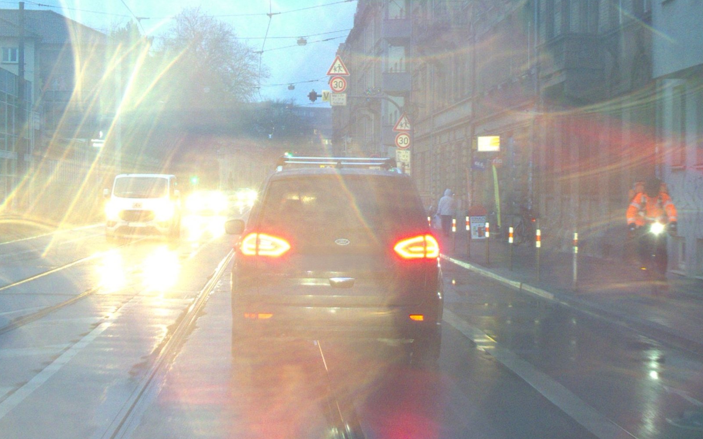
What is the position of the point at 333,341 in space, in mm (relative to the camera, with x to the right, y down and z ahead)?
(-145, 962, 11876)

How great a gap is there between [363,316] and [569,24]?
2718 centimetres

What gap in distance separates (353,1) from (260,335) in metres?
42.0

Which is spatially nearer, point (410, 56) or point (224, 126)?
point (224, 126)

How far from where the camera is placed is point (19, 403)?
10567 millimetres

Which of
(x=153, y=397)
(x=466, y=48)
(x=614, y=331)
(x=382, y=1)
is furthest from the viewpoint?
(x=466, y=48)

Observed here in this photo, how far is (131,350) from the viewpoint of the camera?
11.7 meters

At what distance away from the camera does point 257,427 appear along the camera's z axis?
1181 cm

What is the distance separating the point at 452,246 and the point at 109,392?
293 cm

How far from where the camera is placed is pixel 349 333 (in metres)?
11.8

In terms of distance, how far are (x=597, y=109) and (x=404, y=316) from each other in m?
24.1

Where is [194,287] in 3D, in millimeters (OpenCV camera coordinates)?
(-1248, 538, 11826)

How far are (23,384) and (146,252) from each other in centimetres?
140

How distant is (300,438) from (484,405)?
1482mm

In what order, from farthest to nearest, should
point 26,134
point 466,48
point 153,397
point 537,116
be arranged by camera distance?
point 26,134 > point 466,48 > point 537,116 > point 153,397

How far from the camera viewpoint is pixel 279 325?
11.9 meters

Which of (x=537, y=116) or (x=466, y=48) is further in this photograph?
(x=466, y=48)

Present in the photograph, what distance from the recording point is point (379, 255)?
39.1ft

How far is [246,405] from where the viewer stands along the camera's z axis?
11.7m

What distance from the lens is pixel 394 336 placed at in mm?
11901

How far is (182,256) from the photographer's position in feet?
38.5

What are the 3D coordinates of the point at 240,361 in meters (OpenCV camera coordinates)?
(-0.89, 1.12, 11.89)
